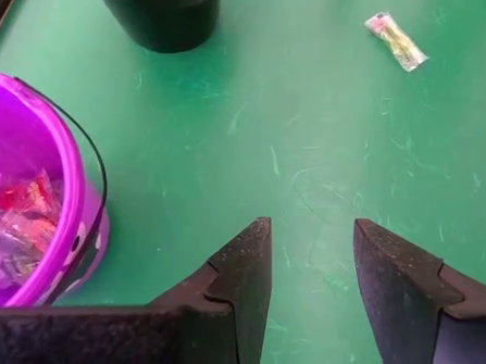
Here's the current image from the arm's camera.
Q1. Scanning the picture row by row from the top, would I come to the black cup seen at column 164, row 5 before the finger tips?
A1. Yes.

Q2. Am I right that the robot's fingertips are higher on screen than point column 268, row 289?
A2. Yes.

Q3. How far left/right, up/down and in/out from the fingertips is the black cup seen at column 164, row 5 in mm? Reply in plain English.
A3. Roughly 112 mm to the left, 87 mm up and 233 mm forward.

